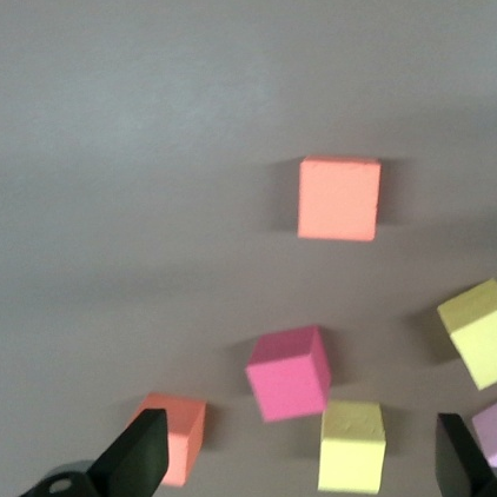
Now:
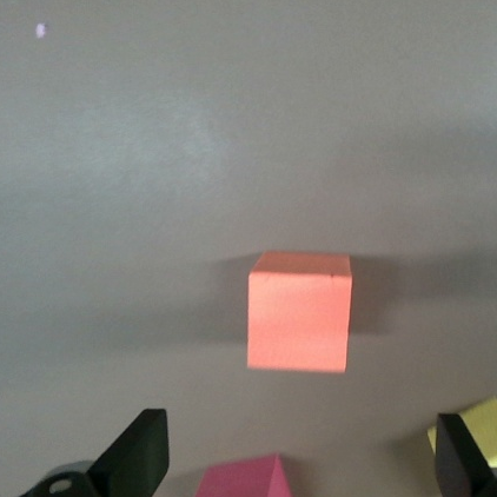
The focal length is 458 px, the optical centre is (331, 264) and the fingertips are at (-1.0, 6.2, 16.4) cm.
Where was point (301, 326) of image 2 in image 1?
[341, 203]
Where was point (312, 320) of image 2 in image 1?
[349, 199]
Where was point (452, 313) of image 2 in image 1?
[459, 208]
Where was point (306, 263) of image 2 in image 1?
[344, 159]
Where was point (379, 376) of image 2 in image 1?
[400, 259]
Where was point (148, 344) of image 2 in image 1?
[216, 231]
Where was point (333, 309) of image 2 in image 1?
[366, 189]
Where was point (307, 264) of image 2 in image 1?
[345, 159]
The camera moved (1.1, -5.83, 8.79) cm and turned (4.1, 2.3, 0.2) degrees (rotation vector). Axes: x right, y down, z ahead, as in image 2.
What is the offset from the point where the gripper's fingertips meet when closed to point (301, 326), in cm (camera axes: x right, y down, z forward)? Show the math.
Match in image 1: (341, 203)
Lens distortion: small
With the camera's turn undone = (341, 203) rotated by (-4.1, -2.3, -0.2) degrees = (322, 236)
Parallax in y = 236 - 326 = -90 px
Pixels from centre = 236 - 264 = -28 px
Depth = (focal length * move down - pixels from centre * move ahead) / parallax = (458 * (-5.83) - (-28) * 8.79) / (-90) = (-2670.14 - (-246.12)) / (-90) = -2424.02 / (-90) = 26.9 cm
Right of the camera = (x - centre x) * depth / focal length = (301 - 331) * 26.9 / 458 = -1.8 cm
Down from the camera = (y - centre y) * depth / focal length = (326 - 264) * 26.9 / 458 = 3.6 cm
From the fingertips = (right, down, depth) - fingertips = (-1.8, 3.6, 26.9) - (-1.0, 6.2, 16.4) = (-0.8, -2.6, 10.5) cm
Would closing now pinch that exact spot? no
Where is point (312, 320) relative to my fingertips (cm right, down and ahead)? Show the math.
Match in image 1: (349, 199)
Lens distortion: small
With the camera's turn undone = (349, 199) rotated by (-4.1, -2.3, -0.2) degrees = (330, 232)
Parallax in y = 232 - 320 = -88 px
Pixels from centre = 232 - 264 = -32 px
Depth = (focal length * move down - pixels from centre * move ahead) / parallax = (458 * (-5.83) - (-32) * 8.79) / (-88) = (-2670.14 - (-281.28)) / (-88) = -2388.86 / (-88) = 27.1 cm
Right of the camera = (x - centre x) * depth / focal length = (312 - 331) * 27.1 / 458 = -1.1 cm
Down from the camera = (y - centre y) * depth / focal length = (320 - 264) * 27.1 / 458 = 3.3 cm
From the fingertips = (right, down, depth) - fingertips = (-1.1, 3.3, 27.1) - (-1.0, 6.2, 16.4) = (-0.1, -2.9, 10.7) cm
Would closing now pinch that exact spot? no
